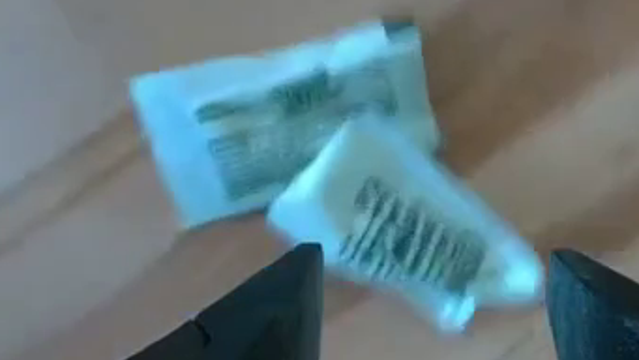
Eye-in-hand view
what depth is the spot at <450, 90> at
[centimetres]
roughly 13.9 cm

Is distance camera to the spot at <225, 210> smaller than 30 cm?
yes

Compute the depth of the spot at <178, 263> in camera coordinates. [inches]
roughly 5.7 in

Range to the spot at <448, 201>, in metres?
roughly 0.138 m

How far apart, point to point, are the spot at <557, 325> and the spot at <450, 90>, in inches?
roughly 2.4 in

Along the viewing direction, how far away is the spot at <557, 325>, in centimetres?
roughly 10.1 cm

